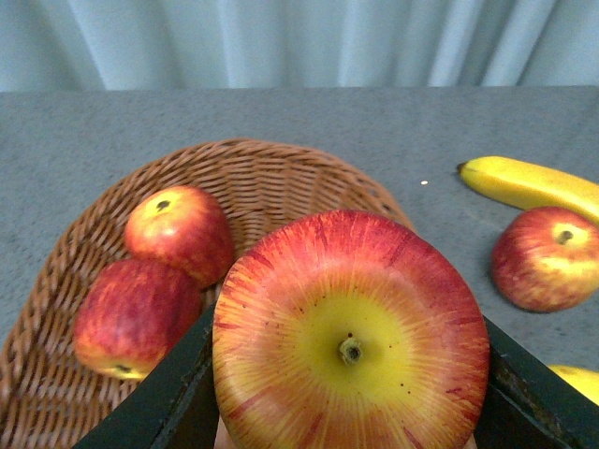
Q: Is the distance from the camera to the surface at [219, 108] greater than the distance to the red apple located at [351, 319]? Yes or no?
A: Yes
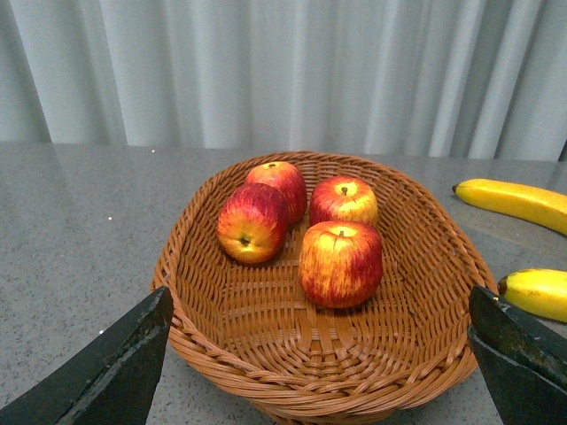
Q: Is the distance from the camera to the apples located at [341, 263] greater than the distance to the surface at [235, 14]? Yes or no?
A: No
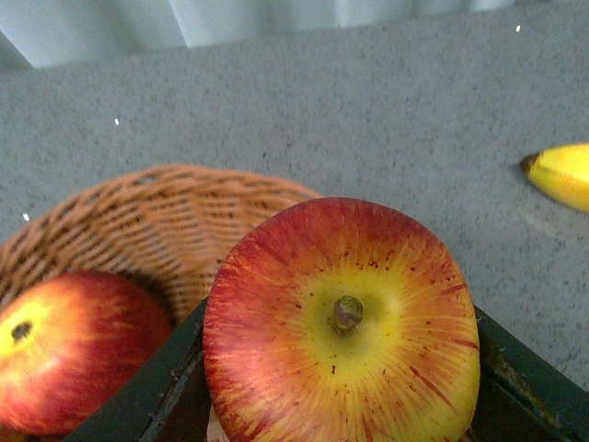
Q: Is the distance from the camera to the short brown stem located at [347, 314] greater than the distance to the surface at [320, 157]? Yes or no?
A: No
